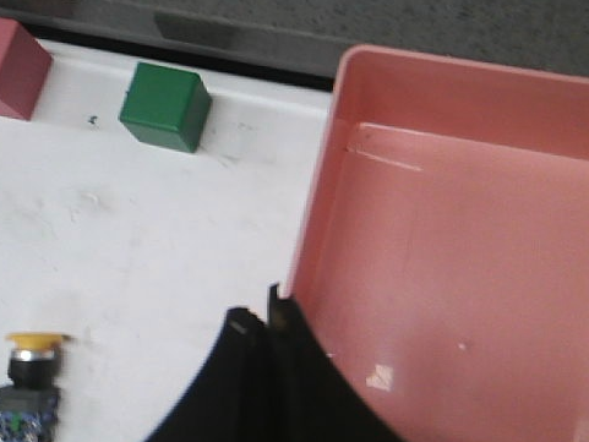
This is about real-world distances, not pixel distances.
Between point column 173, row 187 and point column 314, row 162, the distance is 110 mm.
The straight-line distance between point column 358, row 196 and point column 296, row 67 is 104 mm.
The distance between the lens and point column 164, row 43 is 440 mm.
